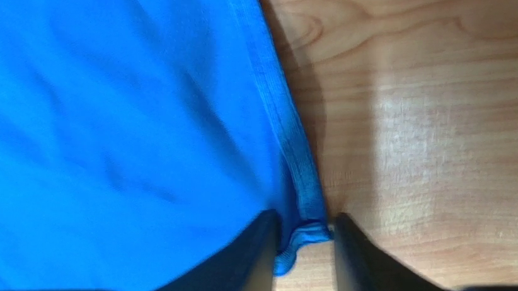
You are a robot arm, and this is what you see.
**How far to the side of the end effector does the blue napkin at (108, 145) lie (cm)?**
left 6.9

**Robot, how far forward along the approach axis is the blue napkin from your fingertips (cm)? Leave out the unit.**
1.7

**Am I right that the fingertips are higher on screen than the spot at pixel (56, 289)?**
yes

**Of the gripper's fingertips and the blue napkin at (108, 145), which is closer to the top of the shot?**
the blue napkin at (108, 145)

